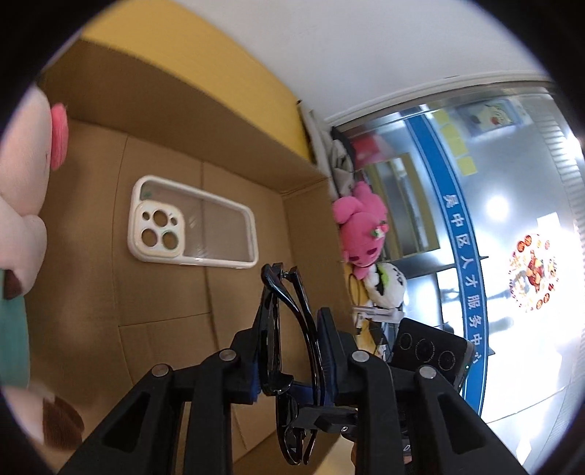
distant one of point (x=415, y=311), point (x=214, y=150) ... Point (x=415, y=311)
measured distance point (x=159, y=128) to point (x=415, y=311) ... 0.914 m
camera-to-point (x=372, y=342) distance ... 0.648 m
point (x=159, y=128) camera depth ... 0.156 m
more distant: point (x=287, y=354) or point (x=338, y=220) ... Point (x=338, y=220)
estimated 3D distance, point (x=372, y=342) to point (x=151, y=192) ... 0.700 m
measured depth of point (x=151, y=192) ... 0.160 m
